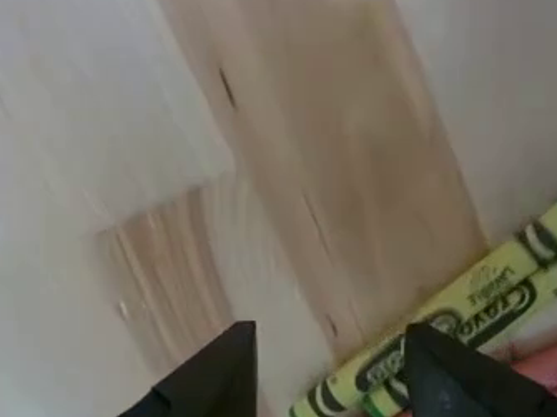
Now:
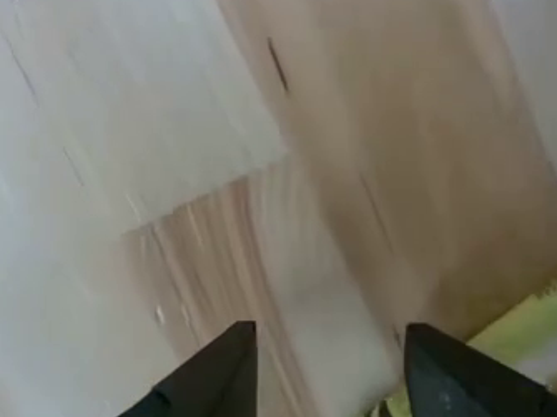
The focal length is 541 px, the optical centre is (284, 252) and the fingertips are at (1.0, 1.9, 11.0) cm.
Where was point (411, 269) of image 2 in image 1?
[345, 268]
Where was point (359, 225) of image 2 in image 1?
[300, 230]
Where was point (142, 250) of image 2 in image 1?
[107, 250]
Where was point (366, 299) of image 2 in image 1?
[305, 294]
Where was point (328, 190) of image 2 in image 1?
[272, 199]
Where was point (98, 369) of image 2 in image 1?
[67, 360]
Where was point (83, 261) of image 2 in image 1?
[52, 260]
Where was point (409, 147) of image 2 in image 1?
[342, 161]
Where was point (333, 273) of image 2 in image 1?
[277, 272]
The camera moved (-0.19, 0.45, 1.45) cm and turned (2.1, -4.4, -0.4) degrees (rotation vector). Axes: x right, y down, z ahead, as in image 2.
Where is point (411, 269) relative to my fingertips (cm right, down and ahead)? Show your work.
Same point in image 1: (345, 268)
Lens distortion: small
Without the rotation = (345, 268) rotated by (-2.1, 4.4, 0.4) degrees = (387, 289)
Parallax in x = 387 - 411 = -24 px
Pixels from centre = 387 - 284 = 103 px
Depth = (focal length · move right - pixels from centre · move ahead) / parallax = (541 · (-0.19) - 103 · 1.45) / (-24) = (-102.79 - 149.35) / (-24) = -252.14 / (-24) = 10.5 cm
Right of the camera = (x - centre x) · depth / focal length = (411 - 284) · 10.5 / 541 = 2.5 cm
Down from the camera = (y - centre y) · depth / focal length = (269 - 252) · 10.5 / 541 = 0.3 cm
From the fingertips = (right, down, depth) - fingertips = (2.5, 0.3, 10.5) - (1.0, 1.9, 11.0) = (1.5, -1.6, -0.5) cm
Between the fingers? maybe
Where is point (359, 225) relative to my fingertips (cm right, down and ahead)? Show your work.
Same point in image 1: (300, 230)
Lens distortion: small
Without the rotation = (300, 230) rotated by (-2.1, 4.4, 0.4) degrees = (342, 250)
Parallax in y = 250 - 225 = 25 px
Pixels from centre = 250 - 252 = -2 px
Depth = (focal length · move down - pixels from centre · move ahead) / parallax = (541 · 0.45 - (-2) · 1.45) / 25 = (243.45 - (-2.9)) / 25 = 246.35 / 25 = 9.9 cm
Right of the camera = (x - centre x) · depth / focal length = (359 - 284) · 9.9 / 541 = 1.4 cm
Down from the camera = (y - centre y) · depth / focal length = (225 - 252) · 9.9 / 541 = -0.5 cm
From the fingertips = (right, down, depth) - fingertips = (1.4, -0.5, 9.9) - (1.0, 1.9, 11.0) = (0.4, -2.4, -1.1) cm
Between the fingers? no
